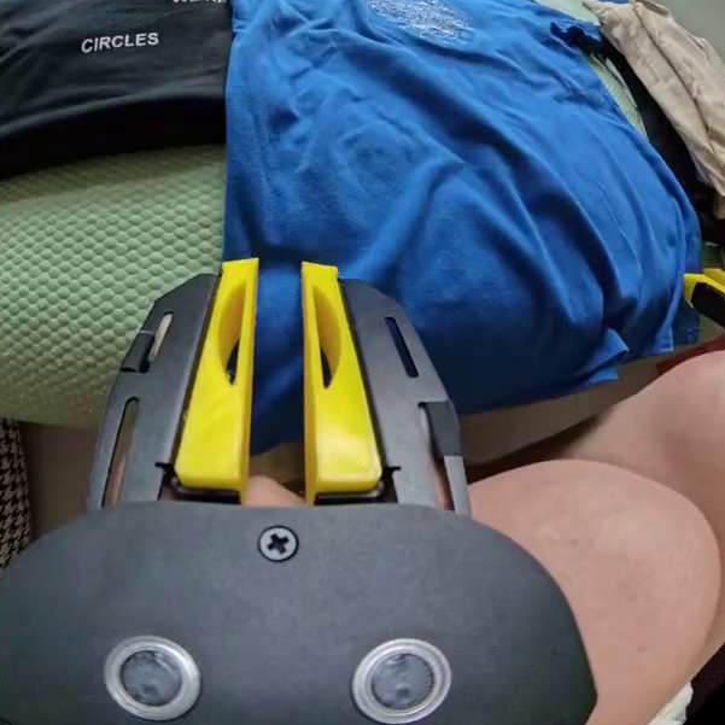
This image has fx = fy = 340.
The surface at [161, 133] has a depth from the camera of 0.146 meters.
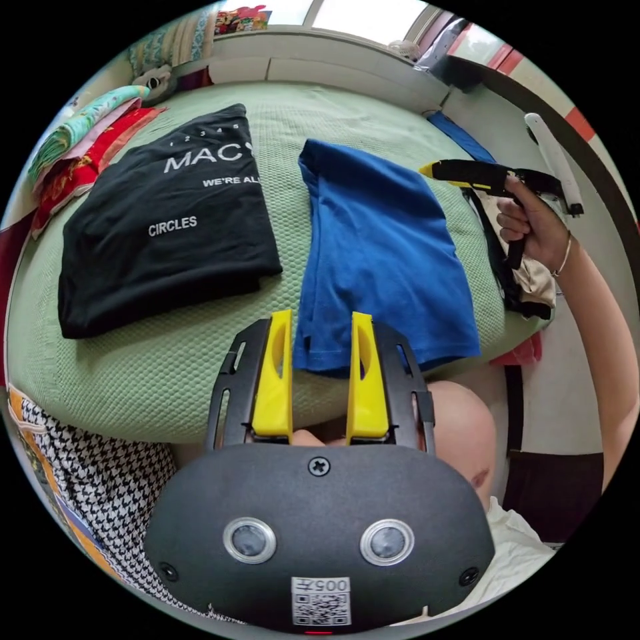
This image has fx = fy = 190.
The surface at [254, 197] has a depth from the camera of 0.191 meters.
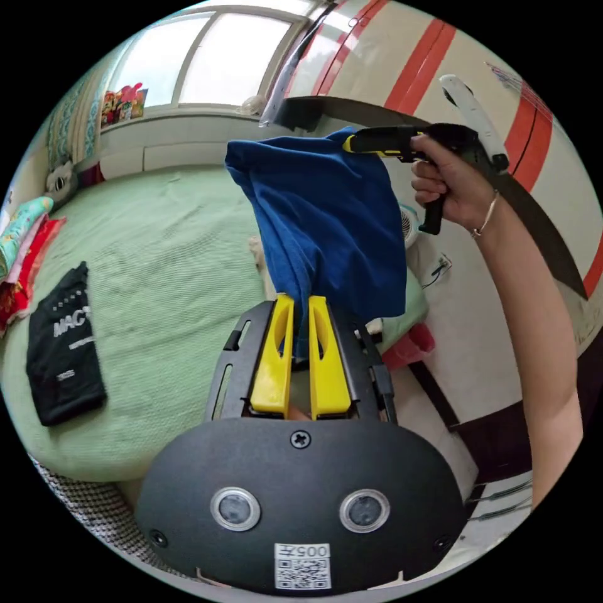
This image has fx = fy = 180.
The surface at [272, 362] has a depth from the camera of 0.078 meters.
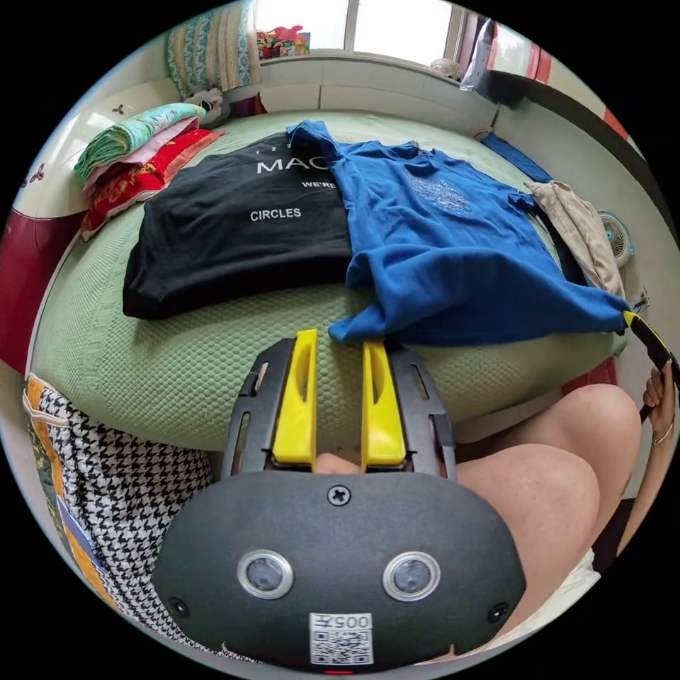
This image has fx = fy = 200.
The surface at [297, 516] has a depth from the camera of 0.041 meters.
